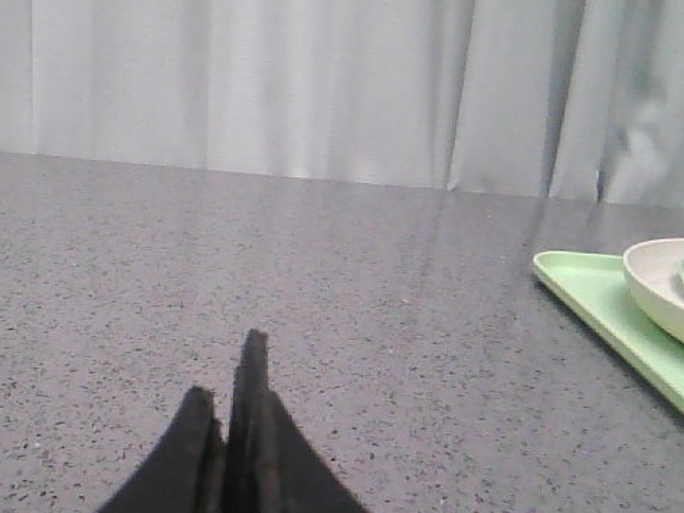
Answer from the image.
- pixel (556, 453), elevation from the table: 0.0 cm
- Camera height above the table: 16.3 cm
